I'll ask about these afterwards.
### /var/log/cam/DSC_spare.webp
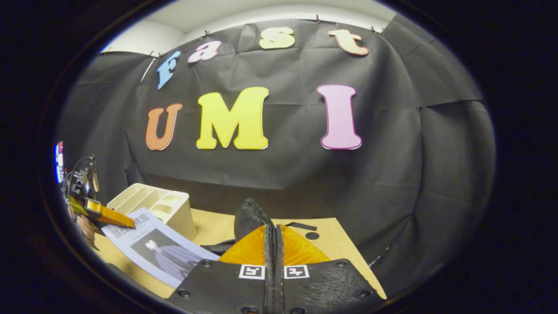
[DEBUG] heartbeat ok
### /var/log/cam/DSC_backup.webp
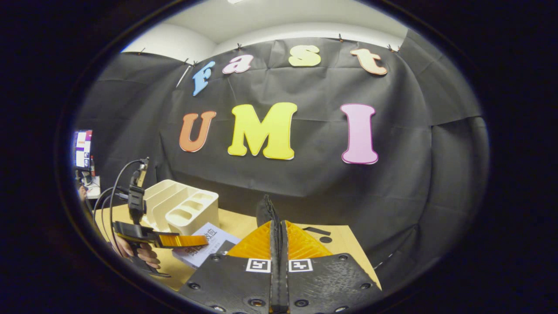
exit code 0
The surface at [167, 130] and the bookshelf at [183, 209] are 34.9 inches apart.
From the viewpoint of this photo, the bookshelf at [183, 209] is 16.2 inches away.
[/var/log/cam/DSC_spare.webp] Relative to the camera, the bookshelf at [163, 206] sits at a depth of 14.4 inches.
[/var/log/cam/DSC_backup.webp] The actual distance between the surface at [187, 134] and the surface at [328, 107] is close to 33.9 inches.
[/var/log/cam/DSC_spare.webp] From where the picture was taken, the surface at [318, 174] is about 22.1 inches away.
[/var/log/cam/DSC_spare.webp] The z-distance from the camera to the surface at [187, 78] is 25.4 inches.
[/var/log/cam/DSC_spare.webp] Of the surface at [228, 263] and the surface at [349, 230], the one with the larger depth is the surface at [349, 230].
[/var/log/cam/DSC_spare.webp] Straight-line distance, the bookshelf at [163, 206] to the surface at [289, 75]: 29.7 inches.
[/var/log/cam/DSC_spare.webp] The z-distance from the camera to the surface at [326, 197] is 23.3 inches.
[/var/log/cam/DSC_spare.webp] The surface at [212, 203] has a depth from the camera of 25.5 inches.
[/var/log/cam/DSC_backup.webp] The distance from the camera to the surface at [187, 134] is 31.7 inches.
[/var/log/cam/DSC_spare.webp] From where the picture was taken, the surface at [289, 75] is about 22.5 inches away.
